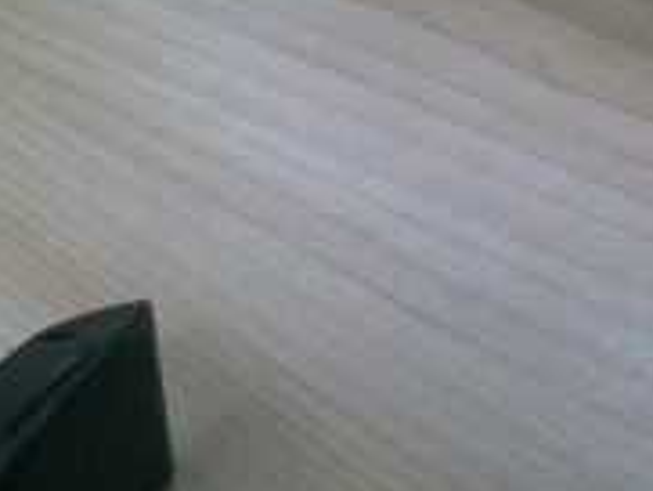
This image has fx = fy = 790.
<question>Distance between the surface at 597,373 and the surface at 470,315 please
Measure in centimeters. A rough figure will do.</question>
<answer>2cm</answer>
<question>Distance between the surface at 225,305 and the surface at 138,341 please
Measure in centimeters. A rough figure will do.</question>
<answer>3cm</answer>
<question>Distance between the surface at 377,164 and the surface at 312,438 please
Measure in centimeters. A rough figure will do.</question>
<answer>4cm</answer>
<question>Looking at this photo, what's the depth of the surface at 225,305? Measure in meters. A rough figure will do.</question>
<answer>0.11m</answer>
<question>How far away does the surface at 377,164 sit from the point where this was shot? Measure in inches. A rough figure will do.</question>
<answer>5in</answer>
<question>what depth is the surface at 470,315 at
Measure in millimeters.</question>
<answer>104mm</answer>
